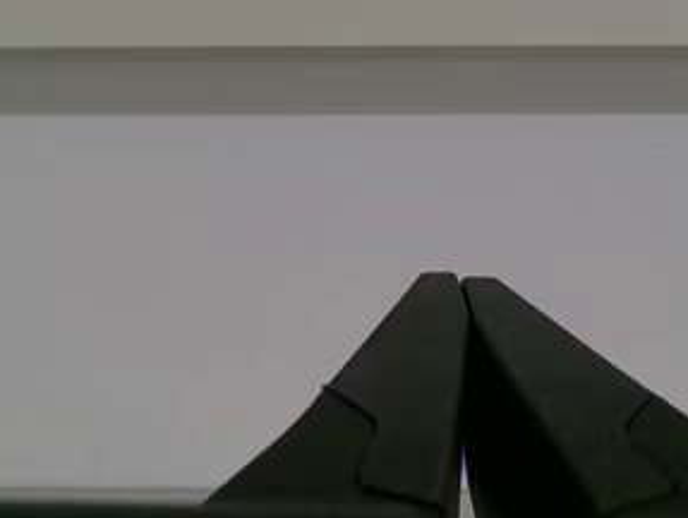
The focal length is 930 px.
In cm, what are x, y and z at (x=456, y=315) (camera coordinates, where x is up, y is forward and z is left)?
(-0.5, 9.3, -1.1)

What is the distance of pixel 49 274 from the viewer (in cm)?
56.9

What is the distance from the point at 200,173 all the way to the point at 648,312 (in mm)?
280

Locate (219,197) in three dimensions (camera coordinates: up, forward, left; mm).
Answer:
(36, 545, 72)

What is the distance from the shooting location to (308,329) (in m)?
0.576

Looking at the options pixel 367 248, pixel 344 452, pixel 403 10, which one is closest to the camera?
pixel 344 452

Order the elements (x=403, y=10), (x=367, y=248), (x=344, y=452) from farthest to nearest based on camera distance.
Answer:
(x=367, y=248) → (x=403, y=10) → (x=344, y=452)

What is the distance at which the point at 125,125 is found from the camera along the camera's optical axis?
0.529 metres

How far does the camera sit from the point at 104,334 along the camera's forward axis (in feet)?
1.914

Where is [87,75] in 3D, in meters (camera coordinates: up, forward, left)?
(0.103, 0.517, 0.144)

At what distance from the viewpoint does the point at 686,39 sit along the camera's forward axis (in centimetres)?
47.4

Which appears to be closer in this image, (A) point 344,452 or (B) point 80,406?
(A) point 344,452

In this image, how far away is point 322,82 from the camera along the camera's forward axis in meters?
0.515

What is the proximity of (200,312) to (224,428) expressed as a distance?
0.081 m

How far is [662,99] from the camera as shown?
1.668 ft

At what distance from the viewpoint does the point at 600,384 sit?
7.7 cm

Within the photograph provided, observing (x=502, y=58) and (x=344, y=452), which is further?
(x=502, y=58)

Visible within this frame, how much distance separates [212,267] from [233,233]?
26 millimetres

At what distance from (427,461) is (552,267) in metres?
0.504

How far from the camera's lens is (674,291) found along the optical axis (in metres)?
0.556

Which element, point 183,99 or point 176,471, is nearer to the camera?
point 183,99

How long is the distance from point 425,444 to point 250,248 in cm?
49.4

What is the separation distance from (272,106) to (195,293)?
12.7cm
